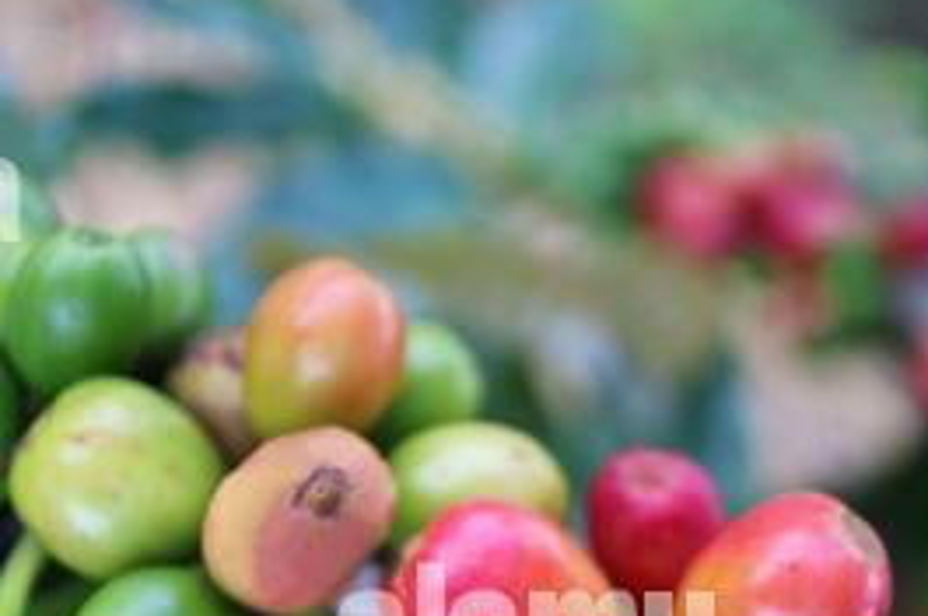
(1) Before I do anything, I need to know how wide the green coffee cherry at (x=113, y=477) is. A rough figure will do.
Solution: 13 mm
